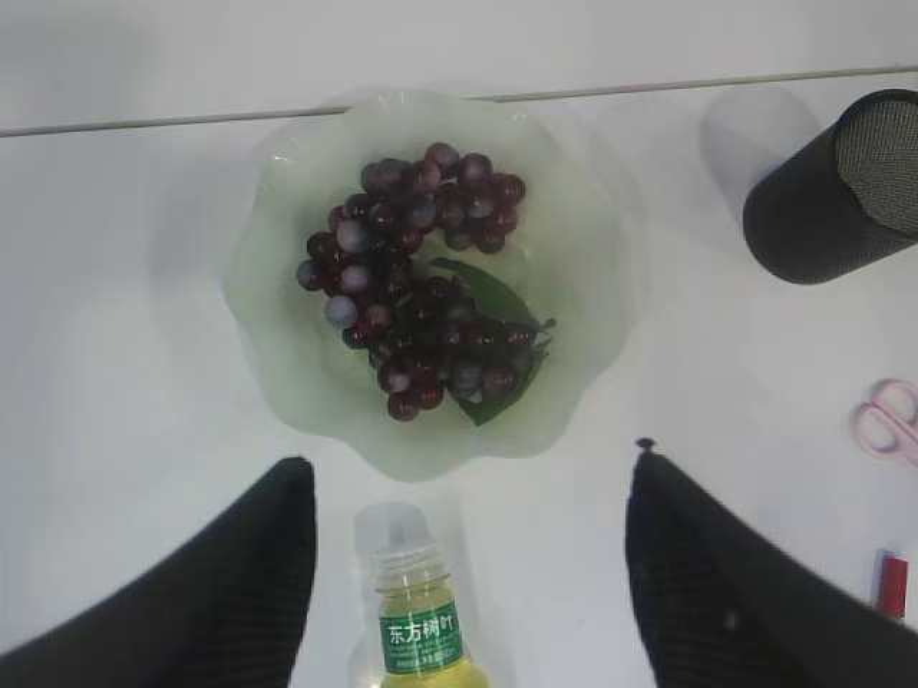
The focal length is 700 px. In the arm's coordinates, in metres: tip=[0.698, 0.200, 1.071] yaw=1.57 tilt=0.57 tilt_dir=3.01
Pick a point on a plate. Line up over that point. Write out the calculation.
Plate: pixel (588, 215)
Going straight down, the gripper lands at: (421, 478)
Error right in the image ≈ 0.094 m
Error up in the image ≈ 0.150 m
Image right, in the arm's axes = (cos(yaw), sin(yaw)) = (cos(1.57), sin(1.57)) = (0.001, 1.000)
Image up, in the arm's axes = (-sin(yaw), cos(yaw)) = (-1.000, 0.001)
Move = error right · image right + error up · image up = 0.094 · (0.001, 1.000) + 0.150 · (-1.000, 0.001) = (-0.150, 0.094) m
New position = tip + move = (0.698, 0.200) + (-0.150, 0.094) = (0.548, 0.294) m
Length of the move = √((-0.150)² + 0.094²) = 0.177 m
Lined up before the move (within 0.02 m)? 0.177 ≥ 0.02, so no
